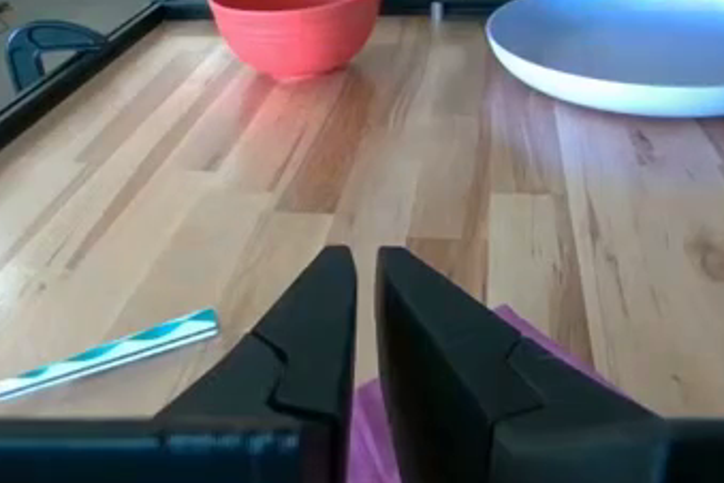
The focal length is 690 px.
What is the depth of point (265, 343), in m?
0.072
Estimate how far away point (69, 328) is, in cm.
34.7
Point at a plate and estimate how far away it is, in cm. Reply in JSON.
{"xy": [646, 48], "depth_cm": 57.4}
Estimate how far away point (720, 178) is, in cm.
40.3
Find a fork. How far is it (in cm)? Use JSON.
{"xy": [191, 328], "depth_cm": 33.2}
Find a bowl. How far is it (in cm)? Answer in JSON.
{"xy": [295, 13], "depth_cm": 54.0}
